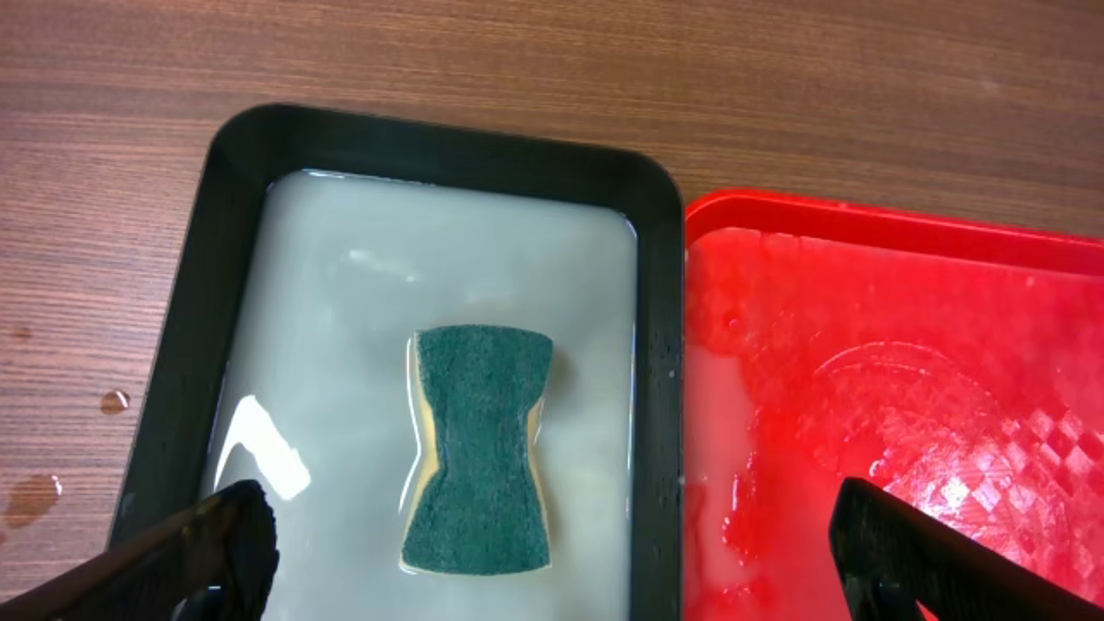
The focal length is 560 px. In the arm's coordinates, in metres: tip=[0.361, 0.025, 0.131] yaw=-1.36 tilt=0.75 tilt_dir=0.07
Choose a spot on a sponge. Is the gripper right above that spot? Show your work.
Sponge: pixel (476, 528)
Spot straight below the gripper: (509, 492)
Offset right in the picture ≈ -0.011 m
Offset up in the picture ≈ -0.013 m
Picture right, in the arm's axes = (cos(yaw), sin(yaw)) = (cos(-1.36), sin(-1.36)) = (0.209, -0.978)
Picture up, in the arm's axes = (-sin(yaw), cos(yaw)) = (0.978, 0.209)
Move = offset right · picture right + offset up · picture up = -0.011 · (0.209, -0.978) + (-0.013) · (0.978, 0.209) = (-0.015, 0.008) m
Target = tip + move = (0.361, 0.025) + (-0.015, 0.008) = (0.346, 0.033) m
Distance to move = √((-0.015)² + 0.008²) = 0.017 m
Lined up (within 0.02 m)? 0.017 < 0.02, so yes
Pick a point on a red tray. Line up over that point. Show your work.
Red tray: pixel (894, 330)
Spot straight below the gripper: (509, 492)
Offset right in the picture ≈ 0.190 m
Offset up in the picture ≈ 0.076 m
Picture right, in the arm's axes = (cos(yaw), sin(yaw)) = (cos(-1.36), sin(-1.36)) = (0.209, -0.978)
Picture up, in the arm's axes = (-sin(yaw), cos(yaw)) = (0.978, 0.209)
Move = offset right · picture right + offset up · picture up = 0.190 · (0.209, -0.978) + 0.076 · (0.978, 0.209) = (0.114, -0.170) m
Target = tip + move = (0.361, 0.025) + (0.114, -0.170) = (0.475, -0.145) m
Distance to move = √(0.114² + (-0.170)²) = 0.205 m
Lined up before the move (within 0.02 m)? 0.205 ≥ 0.02, so no
